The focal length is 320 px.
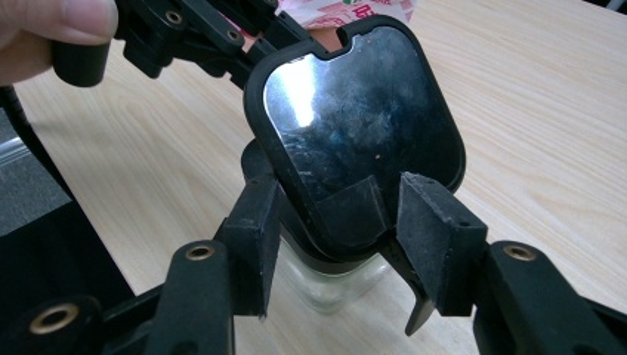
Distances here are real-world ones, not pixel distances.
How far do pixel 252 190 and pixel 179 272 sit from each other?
0.104ft

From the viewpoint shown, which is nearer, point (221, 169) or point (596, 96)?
point (221, 169)

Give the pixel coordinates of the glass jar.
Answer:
(333, 284)

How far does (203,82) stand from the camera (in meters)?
0.302

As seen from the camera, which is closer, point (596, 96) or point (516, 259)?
point (516, 259)

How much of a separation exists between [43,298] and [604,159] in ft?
1.492

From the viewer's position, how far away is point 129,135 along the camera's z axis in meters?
0.261

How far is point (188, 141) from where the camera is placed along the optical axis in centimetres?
25.8

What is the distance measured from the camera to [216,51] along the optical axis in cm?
13.7

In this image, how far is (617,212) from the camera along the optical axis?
0.750ft

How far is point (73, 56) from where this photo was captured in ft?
0.545

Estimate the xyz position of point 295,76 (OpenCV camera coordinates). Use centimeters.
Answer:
(-0.7, -3.7, 11.8)

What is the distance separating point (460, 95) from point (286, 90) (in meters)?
0.239

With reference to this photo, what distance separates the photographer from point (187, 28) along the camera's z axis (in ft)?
0.427

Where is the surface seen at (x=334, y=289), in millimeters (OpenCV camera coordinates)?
(13, 67, 192)

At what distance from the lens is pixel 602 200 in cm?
23.4

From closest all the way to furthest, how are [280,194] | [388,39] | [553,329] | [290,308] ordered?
[553,329] → [280,194] → [388,39] → [290,308]
